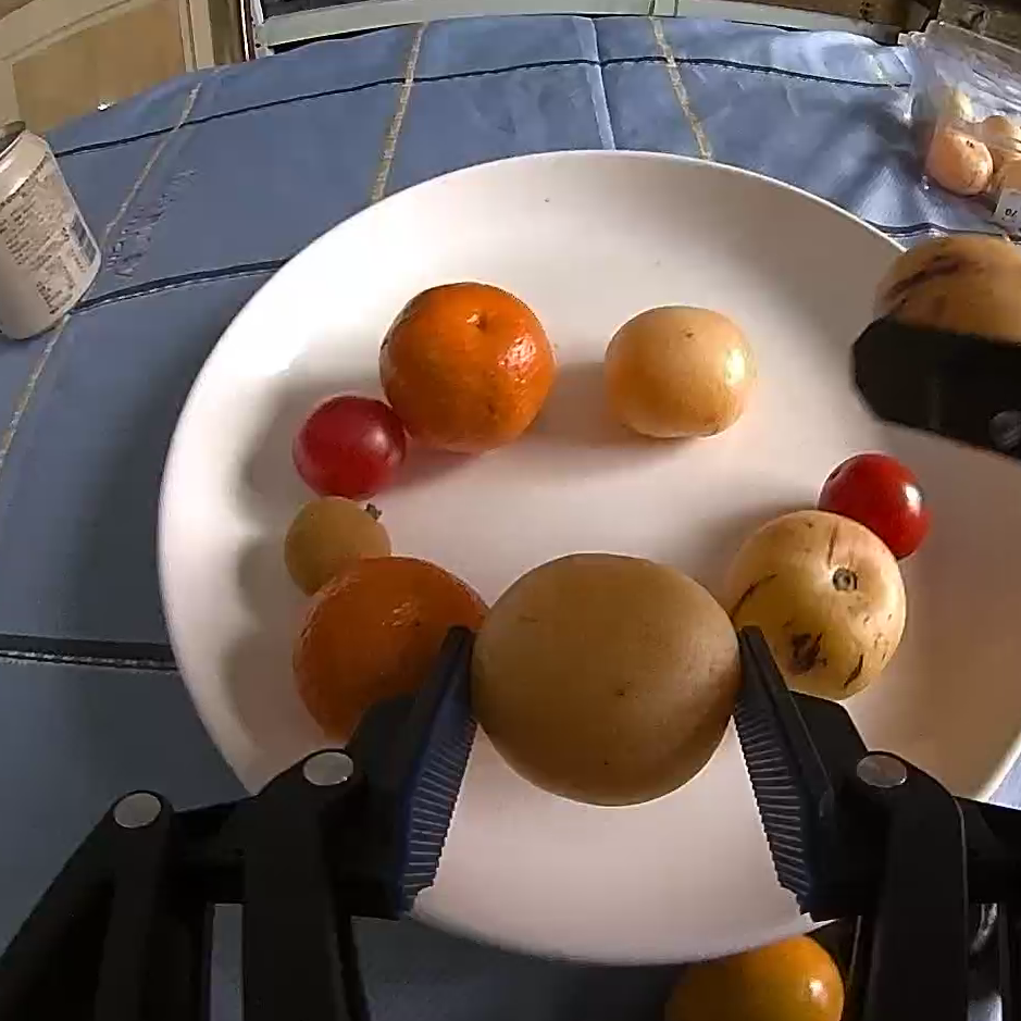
To end up at the white dish @ (589, 235), should the small red tomato @ (873, 490) be nudged left or right? left
Measured against the small red tomato @ (873, 490), does the round tan fruit @ (601, 662) sit left or right in the frame? left
camera-relative depth of the white dish @ (589, 235) versus the small red tomato @ (873, 490): farther or closer? farther
Using the round tan fruit @ (601, 662) as the baseline, is the white dish @ (589, 235) closer to the camera or farther from it? farther
Hey, can you tell me if the round tan fruit @ (601, 662) is narrower than 2 cm? Yes or no? No.
With respect to the picture, does the white dish @ (589, 235) head down or up to reach the small red tomato @ (873, 490)? down
